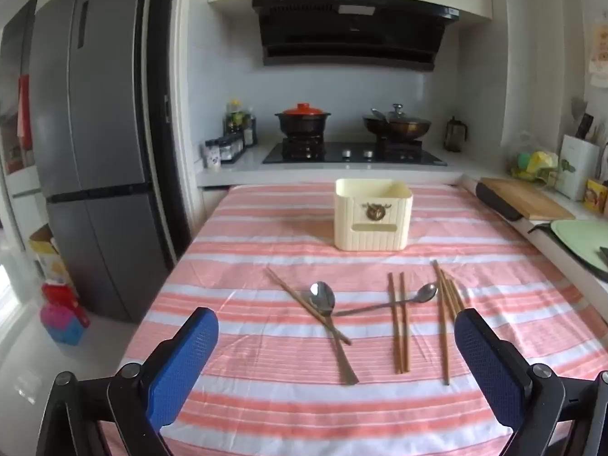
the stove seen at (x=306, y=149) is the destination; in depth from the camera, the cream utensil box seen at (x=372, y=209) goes farther
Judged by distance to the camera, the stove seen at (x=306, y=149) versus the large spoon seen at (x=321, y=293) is farther.
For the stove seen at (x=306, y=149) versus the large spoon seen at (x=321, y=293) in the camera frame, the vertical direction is up.
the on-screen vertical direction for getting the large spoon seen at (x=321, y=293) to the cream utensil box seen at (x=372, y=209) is up
